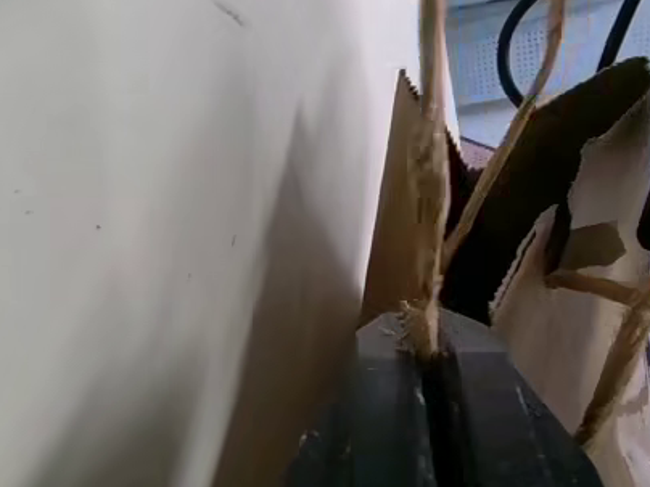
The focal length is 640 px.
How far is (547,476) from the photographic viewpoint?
61mm

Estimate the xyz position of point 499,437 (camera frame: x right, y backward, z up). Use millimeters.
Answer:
(18, -64, -20)

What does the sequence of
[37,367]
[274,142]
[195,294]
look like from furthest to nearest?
[274,142]
[195,294]
[37,367]

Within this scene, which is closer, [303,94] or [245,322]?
[245,322]

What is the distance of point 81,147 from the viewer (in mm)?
85

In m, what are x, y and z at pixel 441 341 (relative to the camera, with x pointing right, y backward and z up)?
(0.015, -0.078, -0.012)

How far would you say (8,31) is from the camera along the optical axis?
0.08 meters

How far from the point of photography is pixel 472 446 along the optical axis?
6.3 cm

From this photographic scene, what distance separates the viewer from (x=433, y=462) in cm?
6.8

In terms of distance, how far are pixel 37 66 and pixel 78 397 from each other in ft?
0.14

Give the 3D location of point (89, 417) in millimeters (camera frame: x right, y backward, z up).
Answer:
(-30, -80, -22)

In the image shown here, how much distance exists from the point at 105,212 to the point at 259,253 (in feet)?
0.16

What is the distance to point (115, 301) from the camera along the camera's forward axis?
0.09m

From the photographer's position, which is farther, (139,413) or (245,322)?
(245,322)

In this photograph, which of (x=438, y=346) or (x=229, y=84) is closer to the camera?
(x=438, y=346)

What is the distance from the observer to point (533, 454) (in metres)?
0.06

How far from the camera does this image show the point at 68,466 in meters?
0.08

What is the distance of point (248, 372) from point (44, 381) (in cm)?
5.1

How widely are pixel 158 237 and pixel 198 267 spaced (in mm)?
12

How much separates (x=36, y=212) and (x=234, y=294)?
4.7cm

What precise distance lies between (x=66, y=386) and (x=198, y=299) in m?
0.03

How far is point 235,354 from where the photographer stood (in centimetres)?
11.7

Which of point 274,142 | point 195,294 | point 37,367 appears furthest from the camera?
point 274,142
